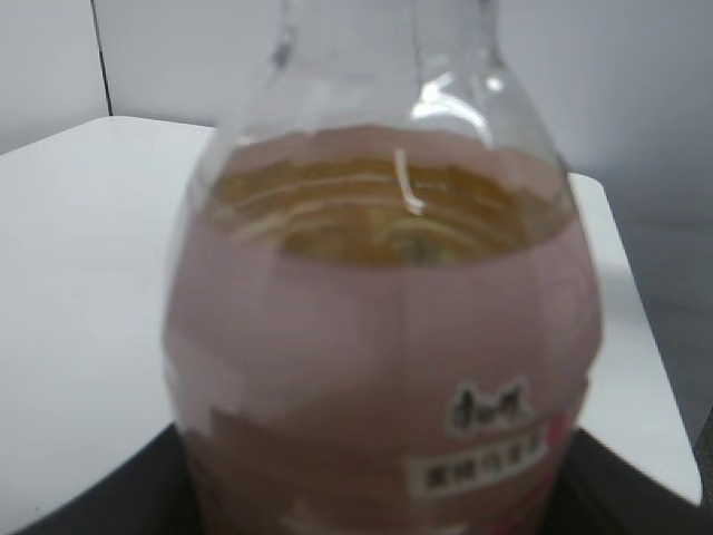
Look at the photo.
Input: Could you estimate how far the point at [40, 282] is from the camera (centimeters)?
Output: Somewhere near 31.6 centimeters.
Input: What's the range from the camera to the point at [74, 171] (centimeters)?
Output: Approximately 44.3 centimeters.
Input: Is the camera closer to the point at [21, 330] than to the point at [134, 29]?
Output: Yes.
